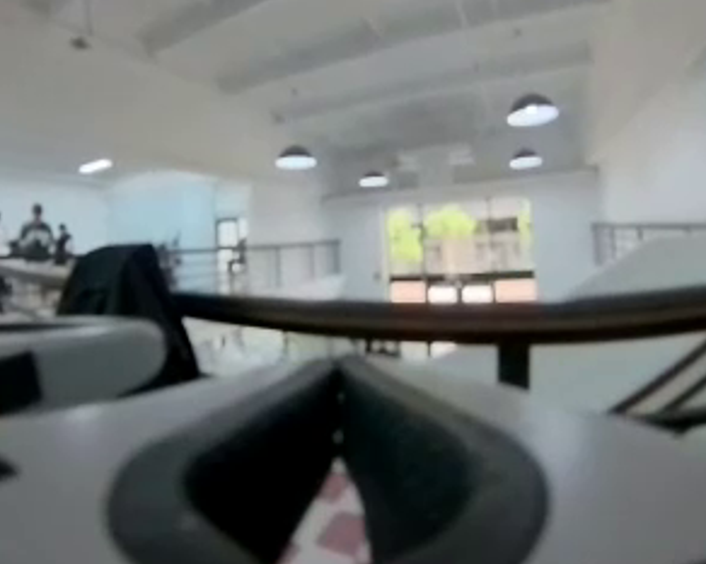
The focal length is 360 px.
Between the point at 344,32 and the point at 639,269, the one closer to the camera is the point at 639,269.
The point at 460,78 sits 4.24 m from the camera.
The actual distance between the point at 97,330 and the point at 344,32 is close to 4.57 m.
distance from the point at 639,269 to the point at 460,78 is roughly 3.74 m
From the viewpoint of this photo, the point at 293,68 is 4.05 m away.
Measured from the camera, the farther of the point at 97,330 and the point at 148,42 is the point at 148,42.
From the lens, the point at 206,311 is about 0.85 m away.
